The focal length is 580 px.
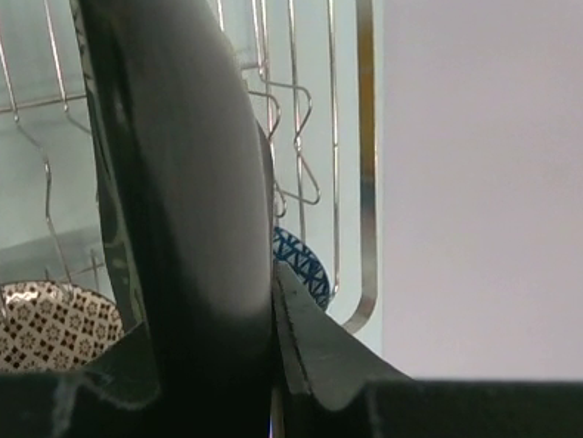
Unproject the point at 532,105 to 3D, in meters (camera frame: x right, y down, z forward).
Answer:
(0.190, -0.091, 0.470)

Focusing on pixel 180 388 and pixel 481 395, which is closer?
pixel 481 395

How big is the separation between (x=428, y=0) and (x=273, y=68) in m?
0.16

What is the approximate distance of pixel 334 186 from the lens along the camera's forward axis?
0.51 m

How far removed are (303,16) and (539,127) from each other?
20.9cm

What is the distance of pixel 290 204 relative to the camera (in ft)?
1.64

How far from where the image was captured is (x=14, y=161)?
13.06 inches

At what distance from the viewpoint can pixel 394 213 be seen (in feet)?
1.96

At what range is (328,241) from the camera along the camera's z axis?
54.1 centimetres

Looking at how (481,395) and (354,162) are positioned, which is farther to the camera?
(354,162)

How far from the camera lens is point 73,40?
1.119ft

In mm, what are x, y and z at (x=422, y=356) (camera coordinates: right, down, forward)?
(137, 144, 623)

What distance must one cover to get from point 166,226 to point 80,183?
0.32m

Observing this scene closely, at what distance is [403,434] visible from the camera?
0.112 feet

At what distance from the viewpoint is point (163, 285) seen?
7.6 cm

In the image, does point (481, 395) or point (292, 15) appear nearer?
point (481, 395)

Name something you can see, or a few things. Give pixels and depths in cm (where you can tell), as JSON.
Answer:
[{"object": "blue-patterned bowl", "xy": [304, 269]}, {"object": "plate", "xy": [174, 139]}, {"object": "pinkish-beige patterned bowl", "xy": [12, 331], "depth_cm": 31.7}]

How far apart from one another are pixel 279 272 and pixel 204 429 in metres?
0.06
